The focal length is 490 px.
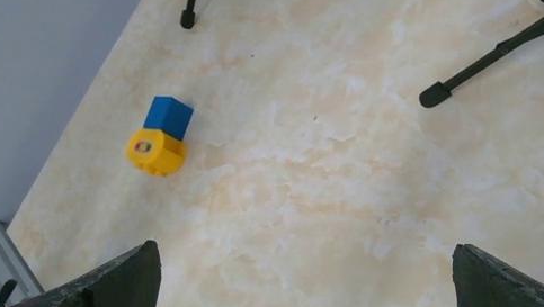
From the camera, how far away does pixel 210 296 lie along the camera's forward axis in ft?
1.409

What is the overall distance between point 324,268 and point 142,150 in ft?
0.831

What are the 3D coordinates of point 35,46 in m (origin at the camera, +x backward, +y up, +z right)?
(-0.722, 0.148, -0.328)

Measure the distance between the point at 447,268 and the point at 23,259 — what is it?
0.570m

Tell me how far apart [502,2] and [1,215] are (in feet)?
2.420

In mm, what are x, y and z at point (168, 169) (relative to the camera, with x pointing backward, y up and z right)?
(-526, -18, -108)

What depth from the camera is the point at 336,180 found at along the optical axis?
1.293ft

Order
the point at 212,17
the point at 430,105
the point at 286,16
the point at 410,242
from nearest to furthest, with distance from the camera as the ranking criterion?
1. the point at 410,242
2. the point at 430,105
3. the point at 286,16
4. the point at 212,17

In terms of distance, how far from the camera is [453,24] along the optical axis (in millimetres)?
383

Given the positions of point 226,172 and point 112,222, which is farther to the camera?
point 112,222

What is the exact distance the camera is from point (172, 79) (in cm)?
60.4

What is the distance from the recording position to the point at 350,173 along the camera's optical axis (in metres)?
0.387

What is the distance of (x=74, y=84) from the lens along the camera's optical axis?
0.768 m

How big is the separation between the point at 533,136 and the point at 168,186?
14.18 inches

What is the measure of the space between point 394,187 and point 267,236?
120 millimetres

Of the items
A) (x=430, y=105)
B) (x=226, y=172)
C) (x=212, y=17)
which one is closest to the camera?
(x=430, y=105)

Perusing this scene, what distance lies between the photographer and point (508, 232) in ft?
0.961

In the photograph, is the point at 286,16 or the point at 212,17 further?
the point at 212,17

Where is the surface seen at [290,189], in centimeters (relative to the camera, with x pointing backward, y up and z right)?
(-42.1, -3.2, 1.6)

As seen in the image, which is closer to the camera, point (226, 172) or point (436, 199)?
point (436, 199)

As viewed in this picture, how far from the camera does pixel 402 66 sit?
1.304ft

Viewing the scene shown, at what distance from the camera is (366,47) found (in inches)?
16.96

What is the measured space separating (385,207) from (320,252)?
6.3cm
